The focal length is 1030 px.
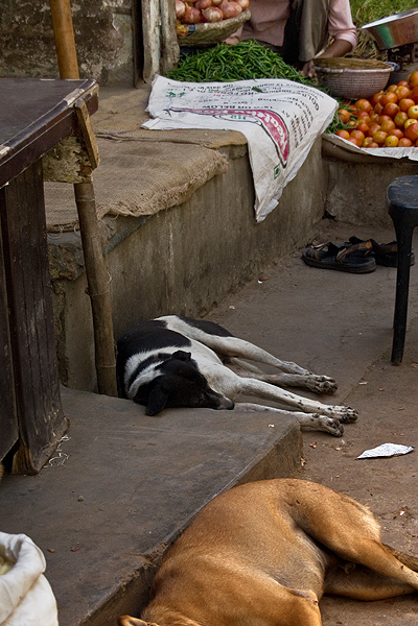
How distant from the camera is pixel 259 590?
2709 millimetres

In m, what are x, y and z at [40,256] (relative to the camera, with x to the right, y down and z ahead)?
(-0.56, -0.19, 3.47)

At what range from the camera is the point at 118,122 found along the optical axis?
6.07 metres

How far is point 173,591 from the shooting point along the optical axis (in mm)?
2705

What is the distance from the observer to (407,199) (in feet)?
15.2

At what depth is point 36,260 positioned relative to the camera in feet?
11.3

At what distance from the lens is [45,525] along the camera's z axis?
123 inches

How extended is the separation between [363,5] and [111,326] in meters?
5.83

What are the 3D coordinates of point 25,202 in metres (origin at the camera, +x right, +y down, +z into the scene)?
(-0.59, -0.35, 3.31)

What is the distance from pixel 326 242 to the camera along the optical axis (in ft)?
22.9

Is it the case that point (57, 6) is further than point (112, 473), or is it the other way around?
point (57, 6)

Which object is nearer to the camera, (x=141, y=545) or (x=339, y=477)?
(x=141, y=545)

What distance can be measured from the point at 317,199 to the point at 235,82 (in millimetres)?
1046

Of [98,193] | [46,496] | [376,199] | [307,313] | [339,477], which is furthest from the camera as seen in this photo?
[376,199]

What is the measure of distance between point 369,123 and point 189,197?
249 centimetres

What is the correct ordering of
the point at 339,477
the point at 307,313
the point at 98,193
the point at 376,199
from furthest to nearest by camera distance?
the point at 376,199
the point at 307,313
the point at 98,193
the point at 339,477

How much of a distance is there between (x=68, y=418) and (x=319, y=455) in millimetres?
1008

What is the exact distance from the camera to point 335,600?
3.15 metres

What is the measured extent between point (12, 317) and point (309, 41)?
471cm

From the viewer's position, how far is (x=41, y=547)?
9.85 feet

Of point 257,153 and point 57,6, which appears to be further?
point 257,153

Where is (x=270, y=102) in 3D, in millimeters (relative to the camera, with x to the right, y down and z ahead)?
(383, -1321, 6418)

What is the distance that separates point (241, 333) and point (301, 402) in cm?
109
